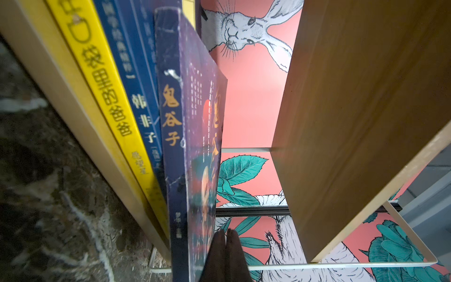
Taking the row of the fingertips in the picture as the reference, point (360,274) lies below it.
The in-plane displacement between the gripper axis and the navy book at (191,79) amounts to 18 millimetres left and 79 millimetres up.
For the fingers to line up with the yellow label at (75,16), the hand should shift 48 millimetres left.
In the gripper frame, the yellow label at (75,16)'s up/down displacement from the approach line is 100 millimetres up.
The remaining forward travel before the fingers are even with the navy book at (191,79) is 28 millimetres.
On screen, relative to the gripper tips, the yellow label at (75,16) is higher.
